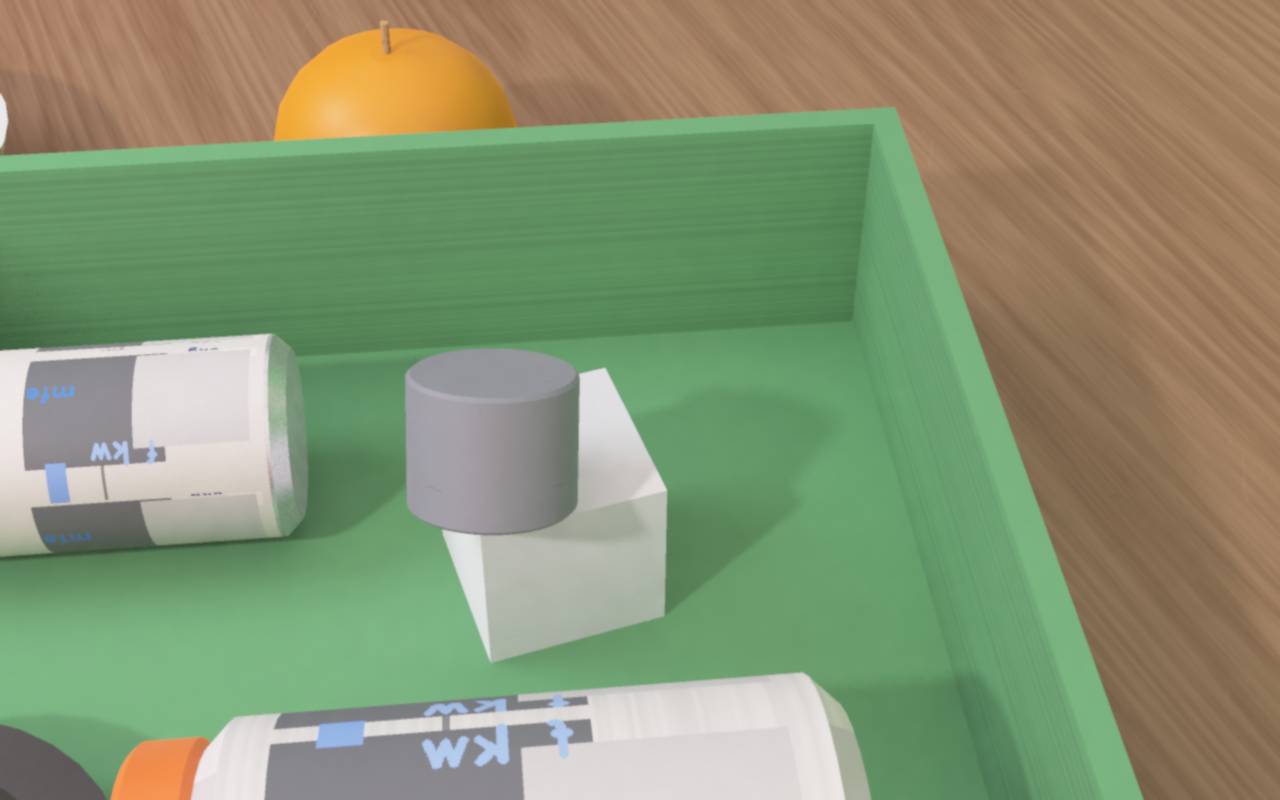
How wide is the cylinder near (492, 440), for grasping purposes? about 38 mm
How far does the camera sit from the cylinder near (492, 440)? about 397 mm
